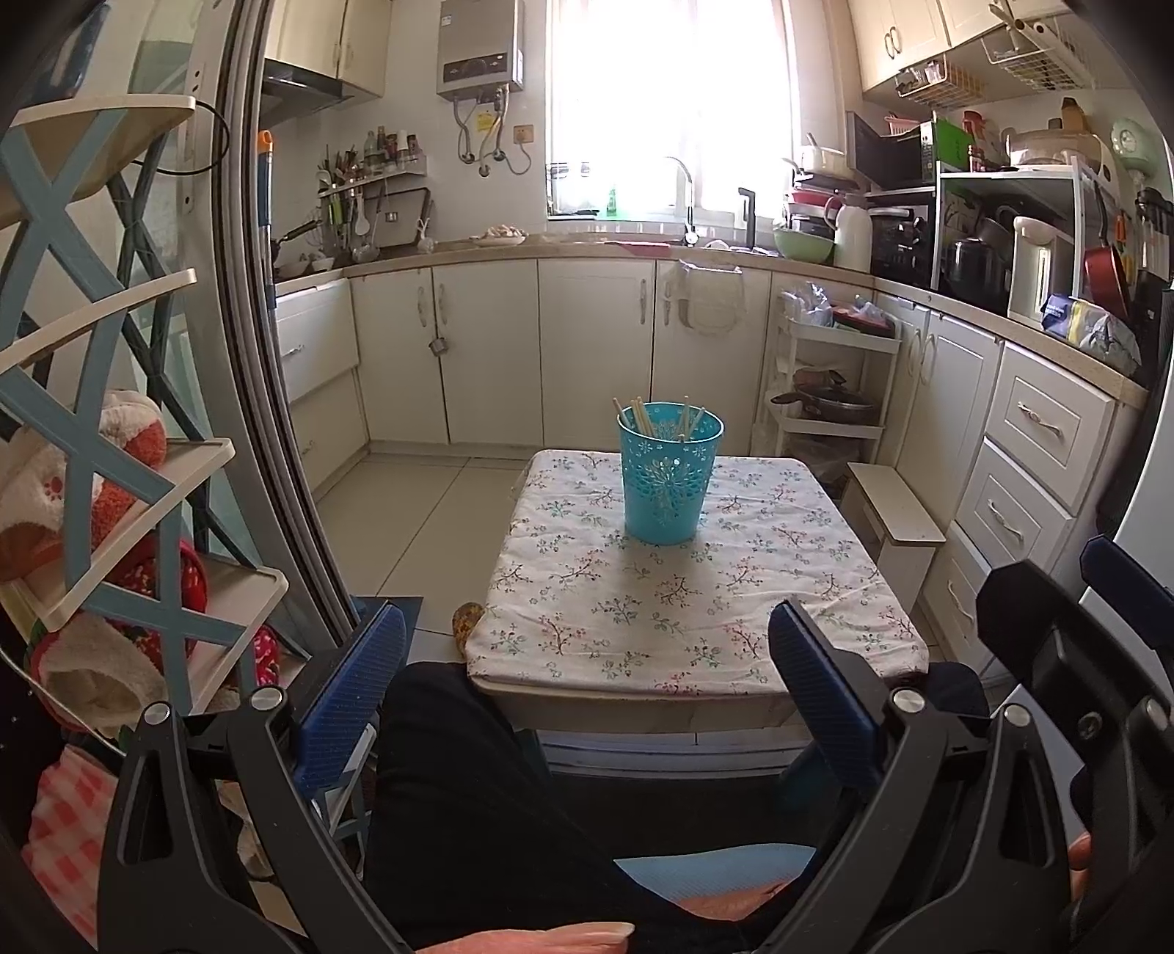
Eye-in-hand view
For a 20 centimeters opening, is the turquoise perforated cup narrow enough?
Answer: Yes
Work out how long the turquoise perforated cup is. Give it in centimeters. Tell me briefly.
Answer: About 19.2 centimeters.
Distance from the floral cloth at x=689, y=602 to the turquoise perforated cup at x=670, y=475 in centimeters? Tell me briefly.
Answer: Close to 15.1 centimeters.
